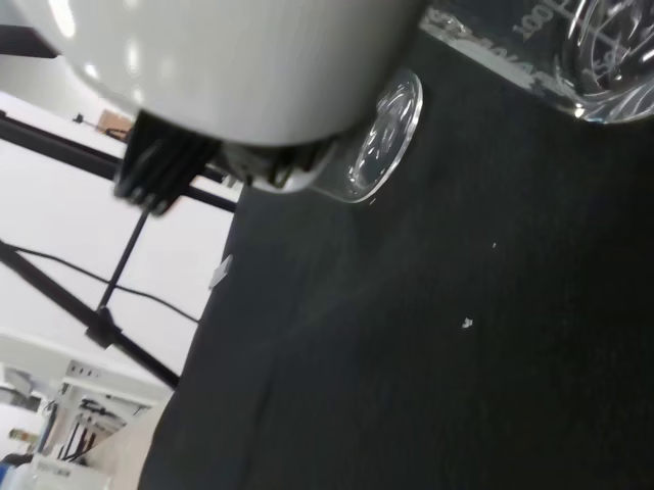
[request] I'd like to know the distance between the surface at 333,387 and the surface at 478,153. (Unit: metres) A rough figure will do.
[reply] About 0.09 m
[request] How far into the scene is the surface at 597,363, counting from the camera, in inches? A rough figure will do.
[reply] About 5 in
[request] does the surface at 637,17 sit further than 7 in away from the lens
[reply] No
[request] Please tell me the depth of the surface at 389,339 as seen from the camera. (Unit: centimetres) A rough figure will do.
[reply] About 19 cm
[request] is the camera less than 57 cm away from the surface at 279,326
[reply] Yes
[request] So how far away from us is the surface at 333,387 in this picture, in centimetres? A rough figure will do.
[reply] About 22 cm
